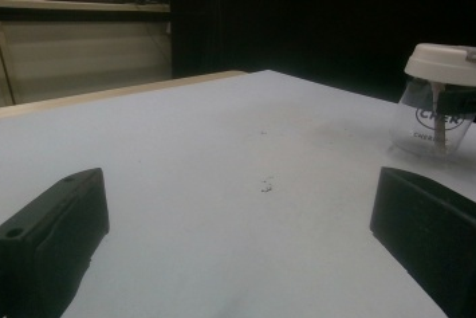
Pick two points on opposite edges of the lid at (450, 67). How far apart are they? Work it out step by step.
Actual span ≈ 3.5 cm
Opposite edges: (449, 84), (452, 46)
Span in pixels = √((452 − 449)² + (84 − 46)²) = 38 px
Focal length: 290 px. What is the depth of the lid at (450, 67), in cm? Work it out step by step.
Depth = focal length × actual span / span in pixels = 290 × 3.5 / 38 = 26.7 cm
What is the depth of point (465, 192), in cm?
29.3
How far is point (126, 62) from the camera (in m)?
1.699
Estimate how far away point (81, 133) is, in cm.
34.7
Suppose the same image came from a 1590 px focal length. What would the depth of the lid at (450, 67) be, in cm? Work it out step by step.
Depth = focal length × actual span / span in pixels = 1590 × 3.5 / 38 = 146.4 cm
